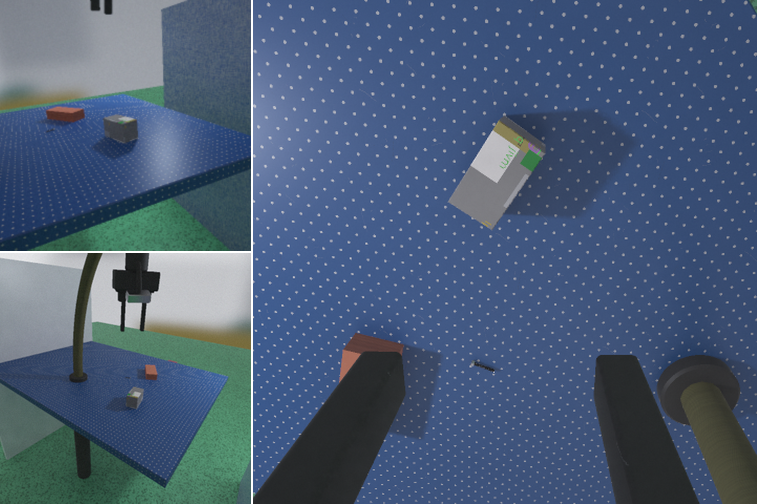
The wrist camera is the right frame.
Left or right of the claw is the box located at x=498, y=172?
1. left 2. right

1

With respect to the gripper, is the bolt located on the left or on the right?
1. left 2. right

1

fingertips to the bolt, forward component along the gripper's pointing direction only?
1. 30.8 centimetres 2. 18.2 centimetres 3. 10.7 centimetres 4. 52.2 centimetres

1

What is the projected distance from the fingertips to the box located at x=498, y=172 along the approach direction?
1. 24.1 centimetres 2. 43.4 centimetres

1

